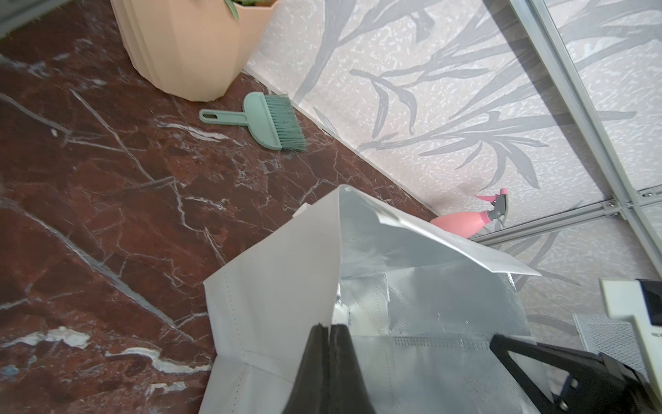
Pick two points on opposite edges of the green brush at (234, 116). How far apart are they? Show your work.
Actual span: about 18.8 cm
Opposite edges: (199, 113), (299, 124)
Apparent span = sqrt((299 - 199)^2 + (124 - 113)^2) = 101 px
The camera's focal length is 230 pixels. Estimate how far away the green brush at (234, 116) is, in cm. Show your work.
Distance = focal length * actual span / apparent span = 230 * 18.8 / 101 = 42.8 cm
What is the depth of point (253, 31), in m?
0.309
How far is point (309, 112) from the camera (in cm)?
57.3
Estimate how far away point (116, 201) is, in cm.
28.1
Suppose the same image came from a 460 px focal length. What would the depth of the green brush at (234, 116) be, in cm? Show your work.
Distance = focal length * actual span / apparent span = 460 * 18.8 / 101 = 85.6 cm
